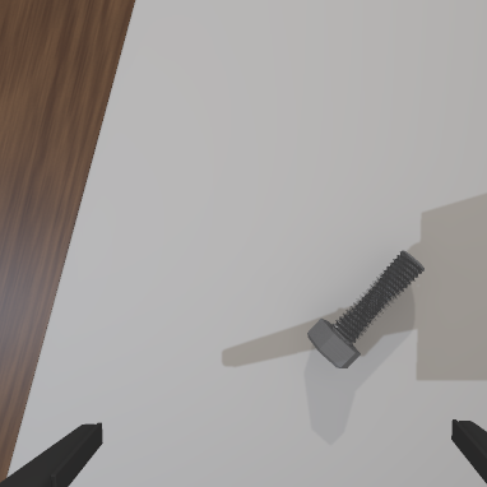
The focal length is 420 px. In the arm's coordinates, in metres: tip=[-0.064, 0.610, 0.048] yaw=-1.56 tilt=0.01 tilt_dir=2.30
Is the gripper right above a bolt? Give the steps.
Bolt: pixel (357, 319)
Where the gripper would land: (278, 377)
Error right in the picture: about 0.030 m
Error up in the picture: about 0.028 m
Picture right, in the arm's axes = (cos(yaw), sin(yaw)) = (cos(-1.56), sin(-1.56)) = (0.011, -1.000)
Picture up, in the arm's axes = (-sin(yaw), cos(yaw)) = (1.000, 0.011)
Move = error right * picture right + error up * picture up = 0.030 * (0.011, -1.000) + 0.028 * (1.000, 0.011) = (0.028, -0.030) m
Goal = tip + move = (-0.064, 0.610) + (0.028, -0.030) = (-0.036, 0.580) m
Length of the move = sqrt(0.028^2 + (-0.030)^2) = 0.041 m
Lined up (within 0.02 m)? 0.041 >= 0.02, so no
